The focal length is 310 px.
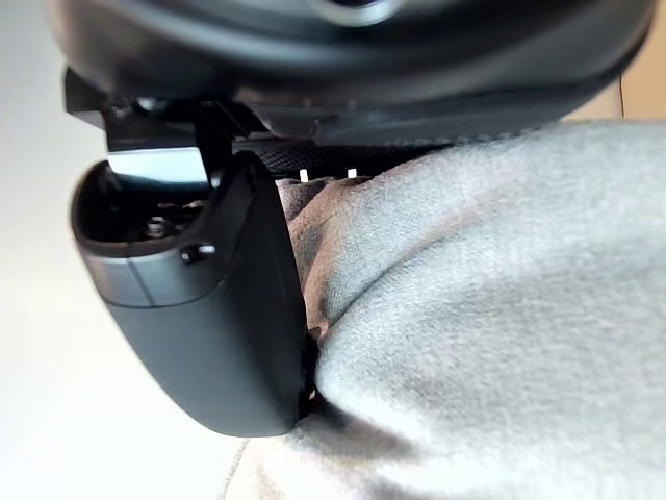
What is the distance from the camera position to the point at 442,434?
6.2 centimetres

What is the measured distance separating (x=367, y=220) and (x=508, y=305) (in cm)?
3.5

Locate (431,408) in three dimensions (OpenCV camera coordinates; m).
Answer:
(0.018, 0.031, 0.064)

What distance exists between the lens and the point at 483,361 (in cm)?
6.2

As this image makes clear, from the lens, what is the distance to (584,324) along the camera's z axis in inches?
2.21

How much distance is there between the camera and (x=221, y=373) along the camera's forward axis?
0.063m

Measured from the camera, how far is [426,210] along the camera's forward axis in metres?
0.070

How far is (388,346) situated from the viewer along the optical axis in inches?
2.76

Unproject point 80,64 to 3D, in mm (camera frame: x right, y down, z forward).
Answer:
(-40, -29, 47)

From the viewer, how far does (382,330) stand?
0.071 meters

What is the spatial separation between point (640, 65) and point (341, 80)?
0.696 m

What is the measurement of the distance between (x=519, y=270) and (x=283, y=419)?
64mm

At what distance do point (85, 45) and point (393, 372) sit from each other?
0.077 metres

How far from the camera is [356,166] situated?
8.7 cm

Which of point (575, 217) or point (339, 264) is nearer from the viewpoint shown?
point (575, 217)

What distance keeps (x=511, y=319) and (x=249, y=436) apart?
0.232ft

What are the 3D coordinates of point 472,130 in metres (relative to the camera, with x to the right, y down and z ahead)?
(0.024, -0.023, 0.058)

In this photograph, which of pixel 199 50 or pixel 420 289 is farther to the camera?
pixel 420 289

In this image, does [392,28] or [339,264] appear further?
[339,264]

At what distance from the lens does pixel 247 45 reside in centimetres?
4.3

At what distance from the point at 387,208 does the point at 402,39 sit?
0.036 metres
